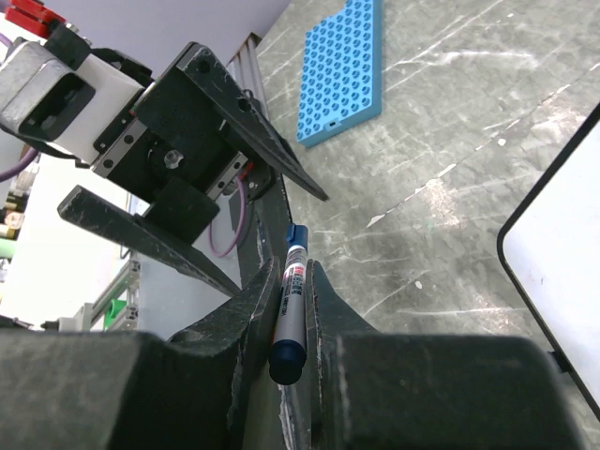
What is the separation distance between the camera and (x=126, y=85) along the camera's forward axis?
0.22 m

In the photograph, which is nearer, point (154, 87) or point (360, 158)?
point (154, 87)

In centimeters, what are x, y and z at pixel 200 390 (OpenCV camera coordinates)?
(-1.5, 2.4, 5.2)

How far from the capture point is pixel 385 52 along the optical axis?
0.45m

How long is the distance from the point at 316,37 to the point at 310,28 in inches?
3.03

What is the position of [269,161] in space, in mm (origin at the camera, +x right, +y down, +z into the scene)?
(-25, -41, 246)

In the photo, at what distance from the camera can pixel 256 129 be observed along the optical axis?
0.766ft

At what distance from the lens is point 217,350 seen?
57mm

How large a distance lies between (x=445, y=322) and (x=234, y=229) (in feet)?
1.23

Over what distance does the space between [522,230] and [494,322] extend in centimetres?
8.0

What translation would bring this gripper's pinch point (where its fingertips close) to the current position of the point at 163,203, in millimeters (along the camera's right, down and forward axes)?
(-95, -32, 107)

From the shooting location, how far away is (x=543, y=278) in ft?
0.76

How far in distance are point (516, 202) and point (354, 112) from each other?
0.21 meters

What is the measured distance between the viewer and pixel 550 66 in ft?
0.98

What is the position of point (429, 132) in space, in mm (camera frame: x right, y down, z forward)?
(123, -91, 370)

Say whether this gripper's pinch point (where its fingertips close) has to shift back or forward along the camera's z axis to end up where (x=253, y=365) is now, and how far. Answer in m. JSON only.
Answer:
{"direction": "back", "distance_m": 0.071}

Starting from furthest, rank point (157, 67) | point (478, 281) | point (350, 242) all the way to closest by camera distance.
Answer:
1. point (157, 67)
2. point (350, 242)
3. point (478, 281)

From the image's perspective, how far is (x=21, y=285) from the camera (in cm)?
189.0

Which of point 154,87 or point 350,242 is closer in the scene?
point 154,87

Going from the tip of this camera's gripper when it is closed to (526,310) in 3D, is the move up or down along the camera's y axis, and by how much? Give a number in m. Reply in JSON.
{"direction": "down", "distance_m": 0.045}

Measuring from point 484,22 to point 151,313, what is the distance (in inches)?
28.97

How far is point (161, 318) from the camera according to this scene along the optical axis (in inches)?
27.85

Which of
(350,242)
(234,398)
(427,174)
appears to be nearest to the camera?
(234,398)

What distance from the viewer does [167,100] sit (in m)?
0.23

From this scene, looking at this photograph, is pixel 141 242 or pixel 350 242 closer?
pixel 141 242

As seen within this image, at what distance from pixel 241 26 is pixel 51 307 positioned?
1.45m

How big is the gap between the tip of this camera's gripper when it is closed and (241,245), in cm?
42.6
